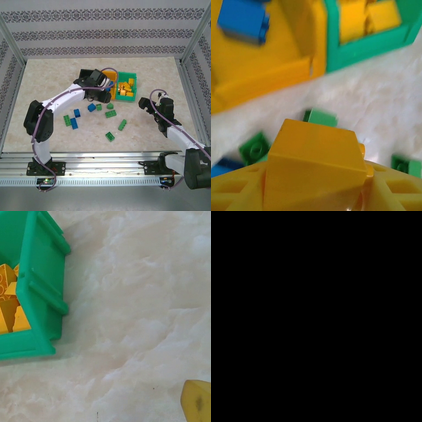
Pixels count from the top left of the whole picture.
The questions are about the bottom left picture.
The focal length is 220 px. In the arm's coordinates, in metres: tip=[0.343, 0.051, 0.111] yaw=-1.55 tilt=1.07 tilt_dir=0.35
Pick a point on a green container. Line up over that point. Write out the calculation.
Green container: at (4, 347)
Spot straight below the gripper: (141, 410)
Offset right in the picture ≈ -0.120 m
Offset up in the picture ≈ 0.063 m
Picture right, in the arm's axes = (cos(yaw), sin(yaw)) = (cos(-1.55), sin(-1.55)) = (0.021, -1.000)
Picture up, in the arm's axes = (-sin(yaw), cos(yaw)) = (1.000, 0.021)
Move = offset right × picture right + offset up × picture up = -0.120 × (0.021, -1.000) + 0.063 × (1.000, 0.021) = (0.060, 0.121) m
New position = tip + move = (0.343, 0.051) + (0.060, 0.121) = (0.403, 0.172) m
Length of the move = √(0.060² + 0.121²) = 0.135 m
Lined up already (within 0.02 m)? 0.135 ≥ 0.02, so no
